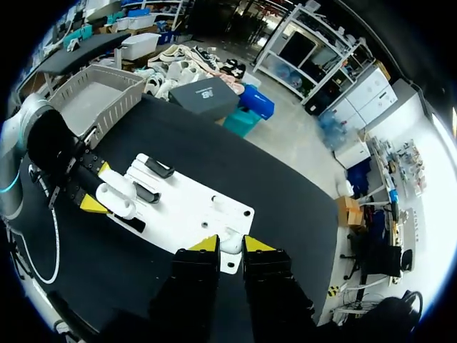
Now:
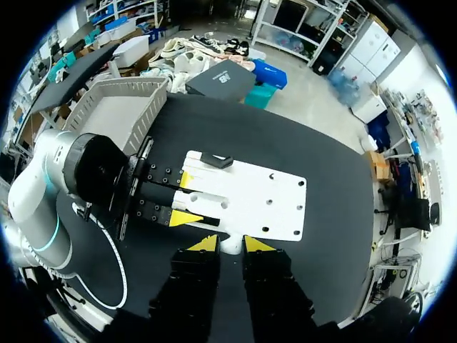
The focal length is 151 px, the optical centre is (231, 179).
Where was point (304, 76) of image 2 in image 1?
[295, 114]
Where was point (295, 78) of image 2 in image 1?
[285, 113]
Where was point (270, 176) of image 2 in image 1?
[212, 198]
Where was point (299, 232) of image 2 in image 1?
[234, 265]
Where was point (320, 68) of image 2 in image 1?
[313, 108]
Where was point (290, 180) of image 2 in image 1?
[235, 207]
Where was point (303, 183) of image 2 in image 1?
[250, 213]
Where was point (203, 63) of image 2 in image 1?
[193, 75]
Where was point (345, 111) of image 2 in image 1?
[328, 154]
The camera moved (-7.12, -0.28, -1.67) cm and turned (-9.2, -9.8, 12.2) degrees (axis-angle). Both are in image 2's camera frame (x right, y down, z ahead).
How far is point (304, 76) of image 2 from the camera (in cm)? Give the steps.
Match in image 1: (295, 114)
Lens distortion: too large to triangulate
Depth by eye ≈ 183.8 cm
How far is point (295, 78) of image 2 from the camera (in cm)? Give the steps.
Match in image 1: (285, 113)
Lens distortion: too large to triangulate
Depth by eye ≈ 176.5 cm
